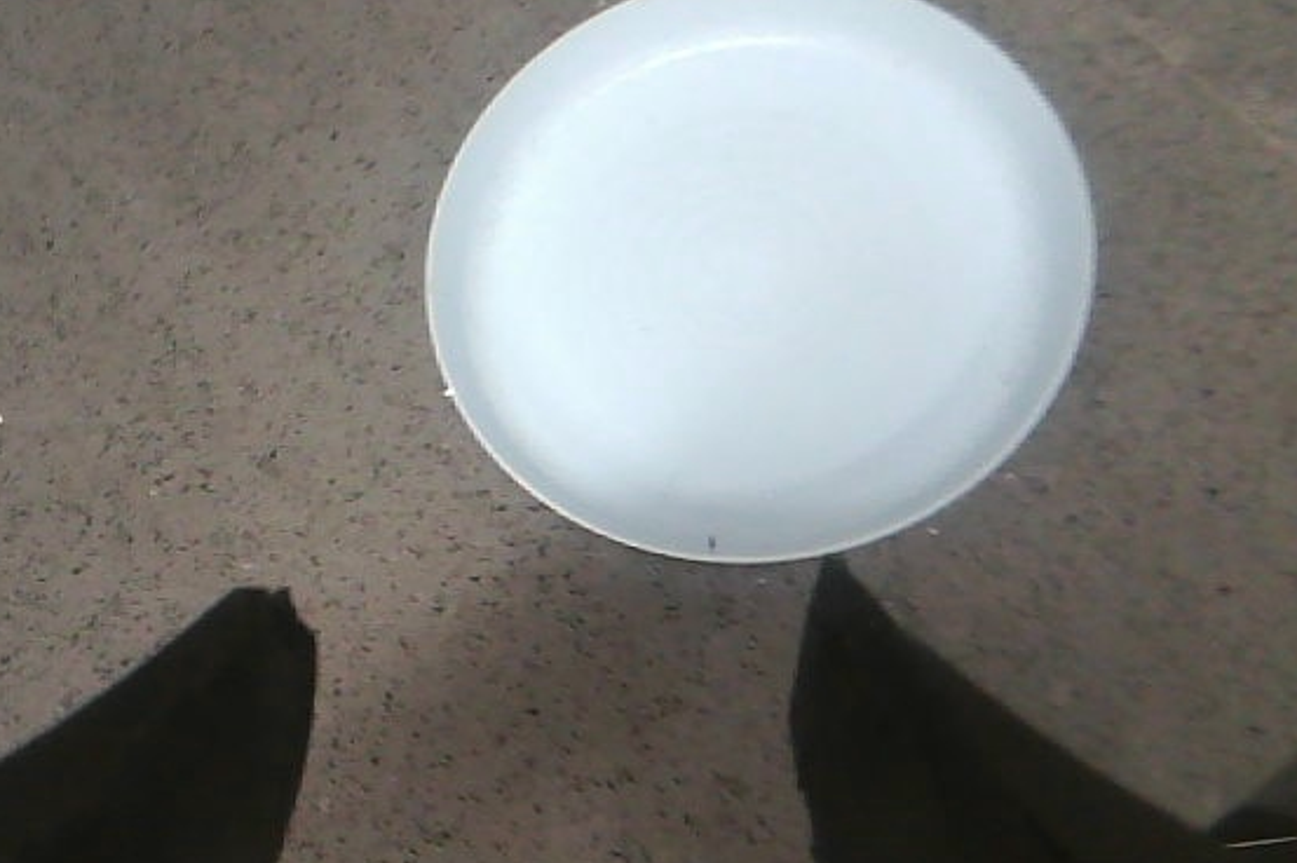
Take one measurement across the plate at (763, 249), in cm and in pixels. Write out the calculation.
Real span: about 18.4 cm
Edges: (428, 267), (1094, 267)
Span in the image = 1094 - 428 = 666 px
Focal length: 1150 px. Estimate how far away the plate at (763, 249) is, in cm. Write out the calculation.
Distance = focal length * real span / span in the image = 1150 * 18.4 / 666 = 31.8 cm
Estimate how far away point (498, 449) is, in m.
0.32
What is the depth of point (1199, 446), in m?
0.31
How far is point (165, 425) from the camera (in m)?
0.36
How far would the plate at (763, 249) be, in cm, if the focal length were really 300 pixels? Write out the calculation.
Distance = focal length * real span / span in the image = 300 * 18.4 / 666 = 8.3 cm
